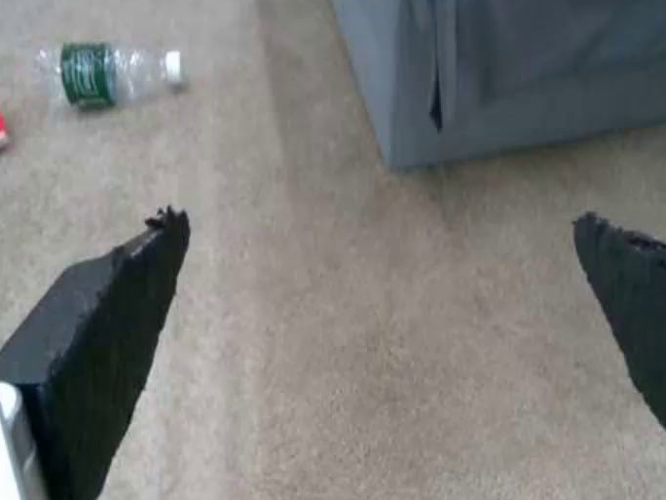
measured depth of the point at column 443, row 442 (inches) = 15.6
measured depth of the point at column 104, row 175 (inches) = 23.0
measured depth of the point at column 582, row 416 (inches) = 15.9
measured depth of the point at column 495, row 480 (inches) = 14.9
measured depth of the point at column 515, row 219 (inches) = 20.6
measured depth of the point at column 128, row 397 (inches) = 3.4
